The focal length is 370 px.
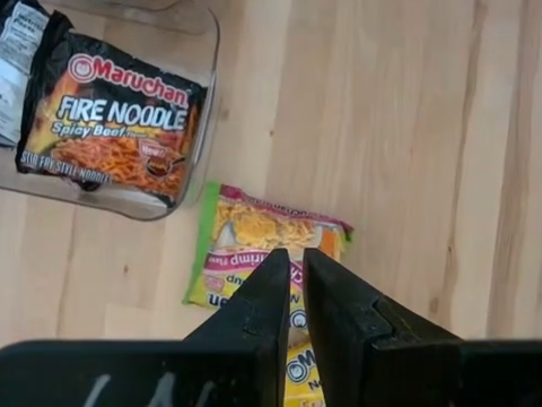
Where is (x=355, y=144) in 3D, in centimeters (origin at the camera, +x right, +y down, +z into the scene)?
(8.3, -5.9, 36.6)

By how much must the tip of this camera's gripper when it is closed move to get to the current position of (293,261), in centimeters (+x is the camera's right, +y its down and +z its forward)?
(1.1, 3.2, 21.6)

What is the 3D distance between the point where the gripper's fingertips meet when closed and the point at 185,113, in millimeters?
256

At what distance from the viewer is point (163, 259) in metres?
0.356

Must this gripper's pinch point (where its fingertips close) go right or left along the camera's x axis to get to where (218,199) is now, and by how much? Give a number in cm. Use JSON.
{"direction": "left", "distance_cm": 5.7}

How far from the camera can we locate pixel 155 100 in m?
0.317

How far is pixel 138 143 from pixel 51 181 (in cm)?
11.8

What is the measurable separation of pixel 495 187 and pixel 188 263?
313 millimetres

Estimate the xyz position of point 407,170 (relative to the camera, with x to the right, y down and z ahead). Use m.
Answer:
(0.135, -0.033, 0.365)

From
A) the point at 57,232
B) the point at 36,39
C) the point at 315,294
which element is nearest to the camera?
the point at 315,294

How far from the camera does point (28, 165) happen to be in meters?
0.284

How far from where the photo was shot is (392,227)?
36.1cm

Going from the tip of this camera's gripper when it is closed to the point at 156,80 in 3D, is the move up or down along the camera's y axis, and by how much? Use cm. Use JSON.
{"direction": "up", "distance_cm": 12.7}

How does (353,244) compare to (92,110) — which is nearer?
(92,110)

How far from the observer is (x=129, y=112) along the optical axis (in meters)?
0.309

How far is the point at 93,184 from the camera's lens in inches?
12.03

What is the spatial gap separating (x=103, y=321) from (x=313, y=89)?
0.309 metres

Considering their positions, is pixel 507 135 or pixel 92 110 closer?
pixel 92 110

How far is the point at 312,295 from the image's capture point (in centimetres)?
9.2

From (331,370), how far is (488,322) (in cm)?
35.1

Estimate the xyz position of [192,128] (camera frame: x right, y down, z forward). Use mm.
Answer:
(-72, -69, 335)

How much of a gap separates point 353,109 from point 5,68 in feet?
0.998

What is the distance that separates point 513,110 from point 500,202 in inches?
3.73

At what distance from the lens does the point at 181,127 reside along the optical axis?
32.9cm

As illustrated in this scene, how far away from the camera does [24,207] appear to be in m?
0.357

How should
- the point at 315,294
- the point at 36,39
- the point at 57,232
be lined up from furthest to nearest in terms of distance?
the point at 57,232, the point at 36,39, the point at 315,294

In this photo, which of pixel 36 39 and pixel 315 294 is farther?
pixel 36 39
